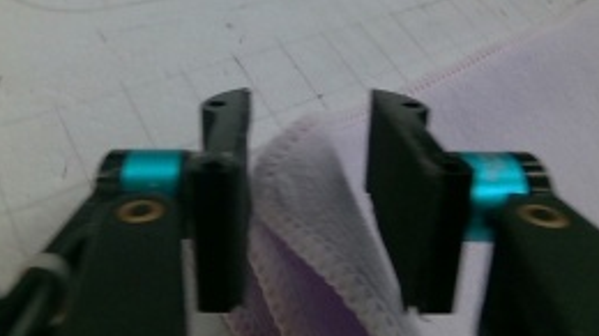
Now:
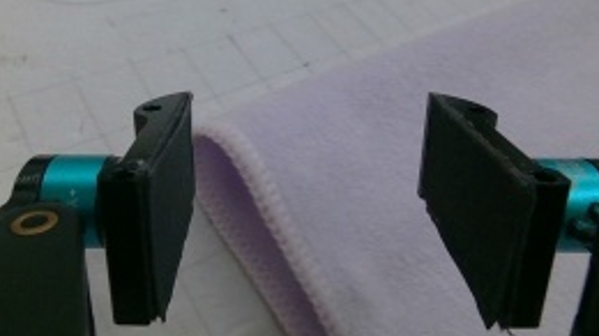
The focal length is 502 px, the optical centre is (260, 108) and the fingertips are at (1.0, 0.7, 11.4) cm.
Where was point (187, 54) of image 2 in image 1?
[189, 79]
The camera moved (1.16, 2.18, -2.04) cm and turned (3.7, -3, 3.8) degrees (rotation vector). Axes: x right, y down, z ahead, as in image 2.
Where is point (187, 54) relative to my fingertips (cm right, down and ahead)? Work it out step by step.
Match in image 1: (189, 79)
Lens distortion: small
Corrected for the turn = (189, 79) rotated by (-3.7, 3, -3.8) degrees = (215, 115)
Shift in y = 115 − 54 = 61 px
Pixels from centre = 115 − 108 = 7 px
Depth = (focal length × move down − pixels from centre × move ahead) / shift = (502 × 2.18 − 7 × (-2.04)) / 61 = (1094.36 − (-14.28)) / 61 = 1108.64 / 61 = 18.2 cm
Right of the camera = (x − centre x) × depth / focal length = (187 − 260) × 18.2 / 502 = -2.6 cm
Down from the camera = (y − centre y) × depth / focal length = (54 − 108) × 18.2 / 502 = -2.0 cm
From the fingertips = (right, down, depth) − fingertips = (-2.6, -2.0, 18.2) − (1.0, 0.7, 11.4) = (-3.6, -2.7, 6.8) cm
Between the fingers? no
